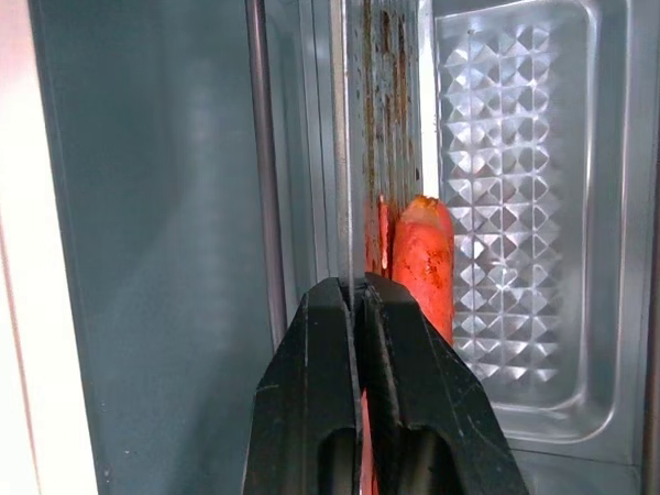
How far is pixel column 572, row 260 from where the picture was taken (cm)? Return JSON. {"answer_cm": 24.9}
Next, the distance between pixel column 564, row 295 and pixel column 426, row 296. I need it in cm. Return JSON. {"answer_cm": 16.4}
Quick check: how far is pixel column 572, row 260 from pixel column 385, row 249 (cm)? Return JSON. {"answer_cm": 17.3}
